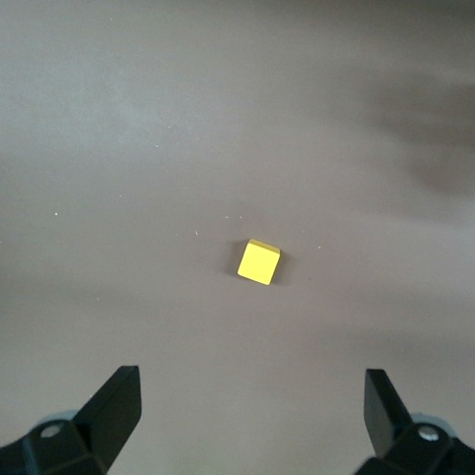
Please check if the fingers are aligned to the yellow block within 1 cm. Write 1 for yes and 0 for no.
0
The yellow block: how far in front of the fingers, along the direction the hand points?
39.2 cm
